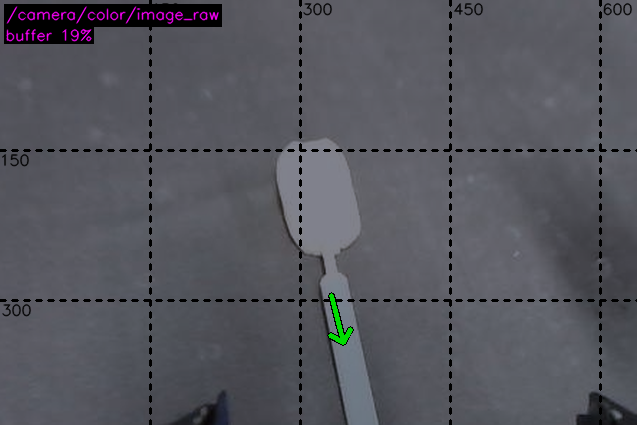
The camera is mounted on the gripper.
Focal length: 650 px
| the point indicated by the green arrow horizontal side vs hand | Left. |
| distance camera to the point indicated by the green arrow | 41.9 cm. |
